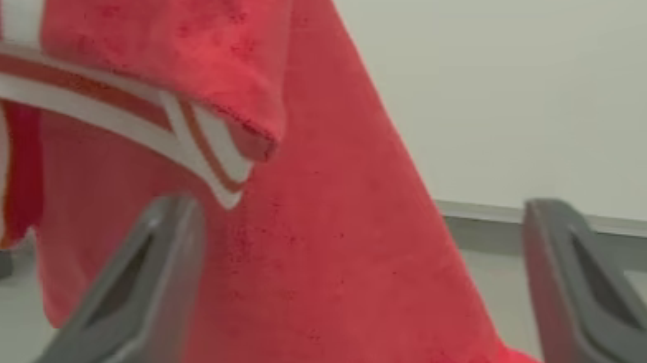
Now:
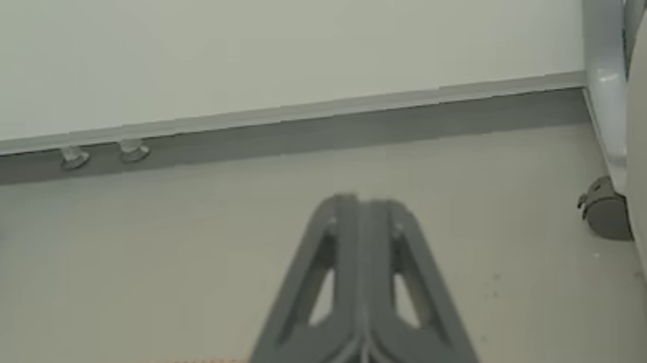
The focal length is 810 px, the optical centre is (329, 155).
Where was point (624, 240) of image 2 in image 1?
out of view
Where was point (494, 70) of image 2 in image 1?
out of view
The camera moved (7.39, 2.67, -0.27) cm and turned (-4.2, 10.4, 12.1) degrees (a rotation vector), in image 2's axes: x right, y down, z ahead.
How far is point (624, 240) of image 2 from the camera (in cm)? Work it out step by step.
In image 1: out of view, so can't triangulate
Depth by eye ≈ 75.9 cm
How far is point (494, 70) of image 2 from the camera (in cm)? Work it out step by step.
In image 1: out of view, so can't triangulate
Depth by eye ≈ 89.5 cm
